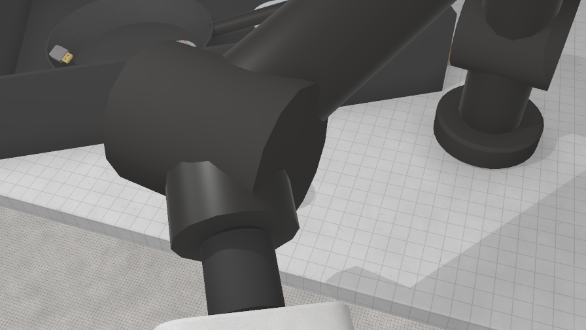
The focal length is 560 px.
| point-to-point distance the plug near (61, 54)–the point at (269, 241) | 0.60 m |
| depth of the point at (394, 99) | 0.77 m |
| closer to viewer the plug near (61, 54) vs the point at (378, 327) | The plug near (61, 54) |
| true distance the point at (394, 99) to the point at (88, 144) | 0.41 m |
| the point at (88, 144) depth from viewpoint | 0.73 m |
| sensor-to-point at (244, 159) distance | 0.30 m |
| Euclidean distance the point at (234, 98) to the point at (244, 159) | 0.04 m |
